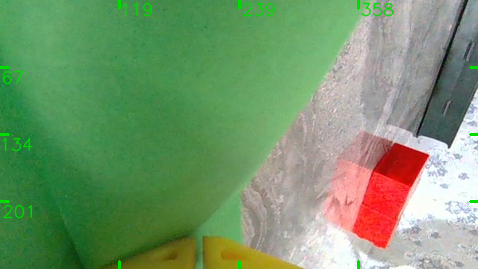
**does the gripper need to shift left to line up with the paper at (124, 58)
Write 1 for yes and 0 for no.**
1

